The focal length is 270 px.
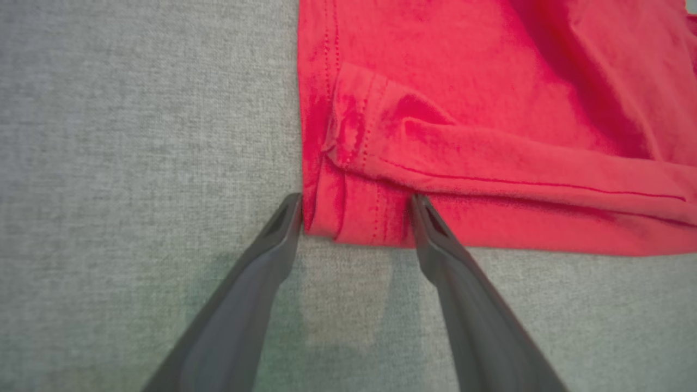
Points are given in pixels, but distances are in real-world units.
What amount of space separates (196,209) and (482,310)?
88 millimetres

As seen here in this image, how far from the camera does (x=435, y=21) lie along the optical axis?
129 mm

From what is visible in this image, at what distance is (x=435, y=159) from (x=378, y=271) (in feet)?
0.165

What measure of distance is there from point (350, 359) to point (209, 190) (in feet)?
0.252

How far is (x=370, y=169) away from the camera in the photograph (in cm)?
10.1

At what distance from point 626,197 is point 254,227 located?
17.0cm

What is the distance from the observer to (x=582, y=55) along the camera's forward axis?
133 millimetres

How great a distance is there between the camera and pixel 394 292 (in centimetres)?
10.1

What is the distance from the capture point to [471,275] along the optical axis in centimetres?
6.8

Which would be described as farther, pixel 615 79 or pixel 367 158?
pixel 615 79

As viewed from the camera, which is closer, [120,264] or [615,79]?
[120,264]

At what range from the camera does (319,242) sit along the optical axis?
0.097 m

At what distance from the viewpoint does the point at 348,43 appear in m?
0.112

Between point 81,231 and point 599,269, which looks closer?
point 81,231

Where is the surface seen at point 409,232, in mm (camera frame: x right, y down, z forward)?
(25, 17, 105)

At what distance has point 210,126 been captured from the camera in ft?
0.306

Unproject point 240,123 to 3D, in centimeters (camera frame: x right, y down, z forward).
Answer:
(-3.8, -2.3, 9.6)

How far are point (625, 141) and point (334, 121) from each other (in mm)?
160

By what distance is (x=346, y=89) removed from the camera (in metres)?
0.103

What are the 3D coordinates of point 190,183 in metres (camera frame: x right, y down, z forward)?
(-0.052, -0.002, 0.089)

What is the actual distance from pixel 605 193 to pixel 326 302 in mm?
138
